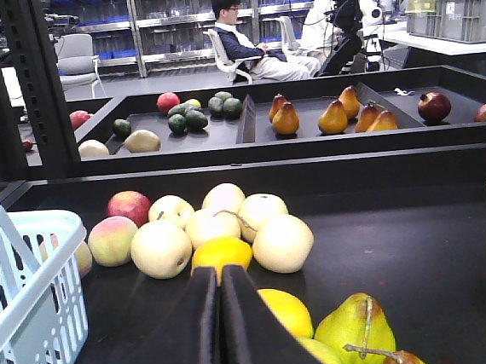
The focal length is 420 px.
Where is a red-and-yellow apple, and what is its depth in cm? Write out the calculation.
Position in the image: (110, 238)
Edges: (105, 266), (117, 216)
Size in the image = sqrt((117 - 105)^2 + (266 - 216)^2) = 51 px
Physical size: about 7.9 cm
Distance from the camera = focal length * physical size / size in the image = 420 * 7.9 / 51 = 65.1 cm
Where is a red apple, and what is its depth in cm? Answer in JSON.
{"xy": [434, 104], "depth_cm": 108.8}
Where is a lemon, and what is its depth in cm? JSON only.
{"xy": [288, 309], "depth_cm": 43.9}
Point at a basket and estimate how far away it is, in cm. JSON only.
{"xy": [17, 328], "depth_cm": 34.6}
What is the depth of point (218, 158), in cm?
90.1
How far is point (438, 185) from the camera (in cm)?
79.1
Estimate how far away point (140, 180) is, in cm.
80.9
